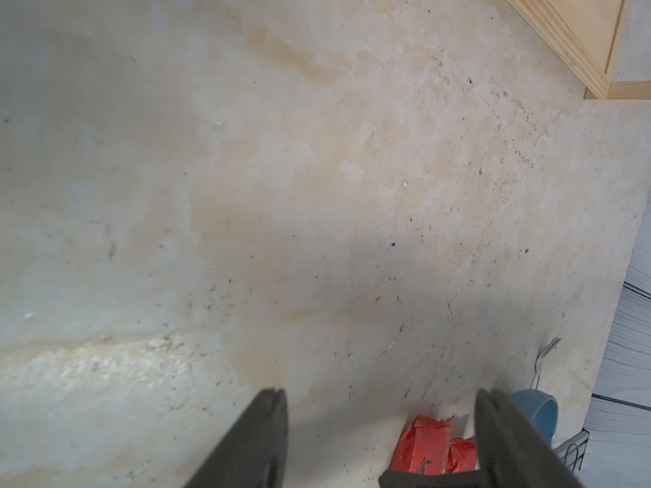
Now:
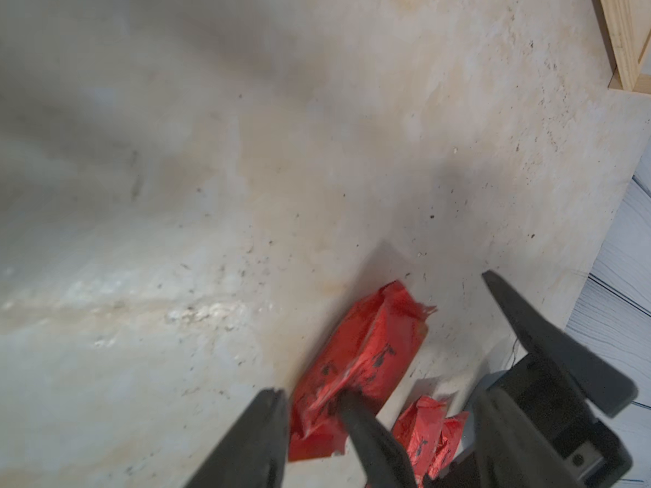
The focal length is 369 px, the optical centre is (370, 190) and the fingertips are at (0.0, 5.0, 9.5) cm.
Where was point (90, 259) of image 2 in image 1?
[82, 305]
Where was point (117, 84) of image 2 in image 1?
[87, 181]
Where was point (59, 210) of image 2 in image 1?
[56, 271]
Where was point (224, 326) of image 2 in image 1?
[198, 352]
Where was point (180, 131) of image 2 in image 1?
[140, 206]
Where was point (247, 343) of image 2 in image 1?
[222, 366]
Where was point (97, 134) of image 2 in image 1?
[78, 216]
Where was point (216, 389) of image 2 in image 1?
[199, 406]
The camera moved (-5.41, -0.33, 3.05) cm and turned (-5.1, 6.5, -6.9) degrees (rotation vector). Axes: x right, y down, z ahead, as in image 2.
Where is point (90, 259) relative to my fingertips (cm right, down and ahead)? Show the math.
Same point in image 1: (82, 305)
Lens distortion: small
With the camera's turn undone = (82, 305) rotated by (5.1, -6.5, 6.9) degrees = (4, 239)
Parallax in x = 4 - 90 = -86 px
Pixels from centre = 4 - 370 = -366 px
Depth = (focal length * move right - pixels from centre * move ahead) / parallax = (369 * (-5.41) - (-366) * 3.05) / (-86) = (-1996.29 - (-1116.3)) / (-86) = -879.99 / (-86) = 10.2 cm
Right of the camera = (x - centre x) * depth / focal length = (90 - 370) * 10.2 / 369 = -7.7 cm
Down from the camera = (y - centre y) * depth / focal length = (259 - 190) * 10.2 / 369 = 1.9 cm
From the fingertips = (right, down, depth) - fingertips = (-7.7, 1.9, 10.2) - (0.0, 5.0, 9.5) = (-7.7, -3.1, 0.7) cm
Is that point where the fingertips would close? no
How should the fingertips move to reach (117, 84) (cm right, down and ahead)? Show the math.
Same point in image 1: (87, 181)
Lens distortion: small
With the camera's turn undone = (87, 181) rotated by (5.1, -6.5, 6.9) degrees = (16, 105)
Parallax in x = 16 - 117 = -101 px
Pixels from centre = 16 - 370 = -354 px
Depth = (focal length * move right - pixels from centre * move ahead) / parallax = (369 * (-5.41) - (-354) * 3.05) / (-101) = (-1996.29 - (-1079.7)) / (-101) = -916.59 / (-101) = 9.1 cm
Right of the camera = (x - centre x) * depth / focal length = (117 - 370) * 9.1 / 369 = -6.2 cm
Down from the camera = (y - centre y) * depth / focal length = (84 - 190) * 9.1 / 369 = -2.6 cm
From the fingertips = (right, down, depth) - fingertips = (-6.2, -2.6, 9.1) - (0.0, 5.0, 9.5) = (-6.2, -7.6, -0.4) cm
Is that point where the fingertips would close? no
